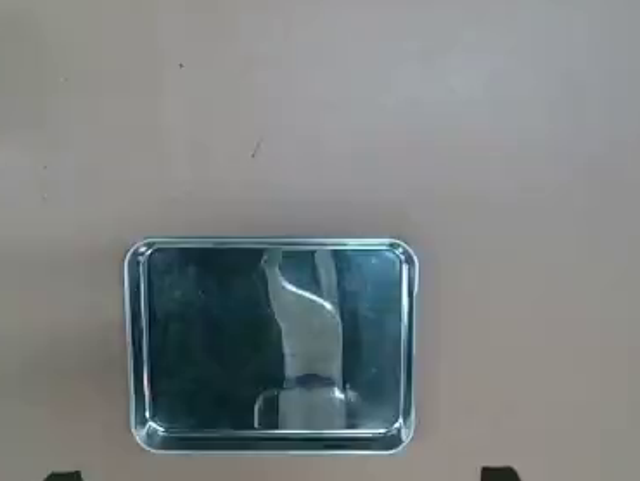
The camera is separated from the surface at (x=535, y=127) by 59.9 cm.
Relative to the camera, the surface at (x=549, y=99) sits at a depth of 59.5 cm.
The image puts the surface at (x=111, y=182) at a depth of 61.1 cm.
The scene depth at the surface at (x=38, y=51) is 59.4 cm.
